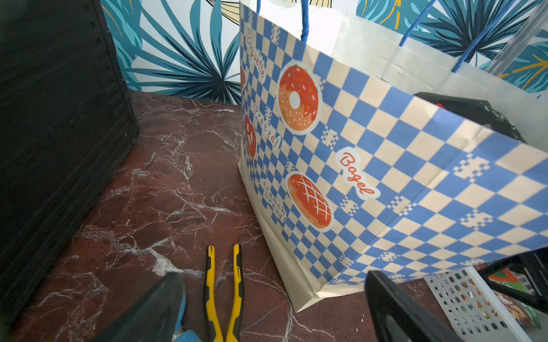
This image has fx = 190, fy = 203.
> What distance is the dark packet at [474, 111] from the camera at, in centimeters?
Close to 16.7 centimeters.
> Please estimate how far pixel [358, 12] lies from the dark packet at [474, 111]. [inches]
Estimated: 19.5 inches.
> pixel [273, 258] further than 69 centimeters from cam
No.
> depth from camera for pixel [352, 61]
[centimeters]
It's about 30.0 centimeters away.
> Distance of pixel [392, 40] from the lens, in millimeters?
Its depth is about 247 millimeters.
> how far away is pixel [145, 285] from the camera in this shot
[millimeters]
Pixel [145, 285] sits about 248 millimeters away.
